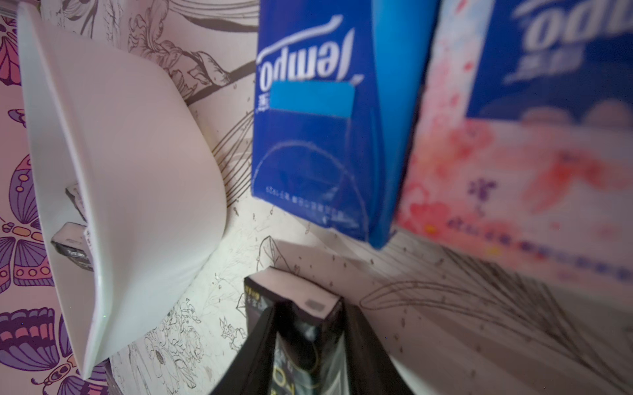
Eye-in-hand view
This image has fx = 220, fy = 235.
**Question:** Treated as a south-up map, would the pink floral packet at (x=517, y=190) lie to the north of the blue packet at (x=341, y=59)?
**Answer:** Yes

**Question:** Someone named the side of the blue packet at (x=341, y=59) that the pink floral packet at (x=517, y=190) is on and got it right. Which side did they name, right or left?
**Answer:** Right

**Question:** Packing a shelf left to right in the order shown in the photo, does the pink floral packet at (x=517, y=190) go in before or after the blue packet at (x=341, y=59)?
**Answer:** After

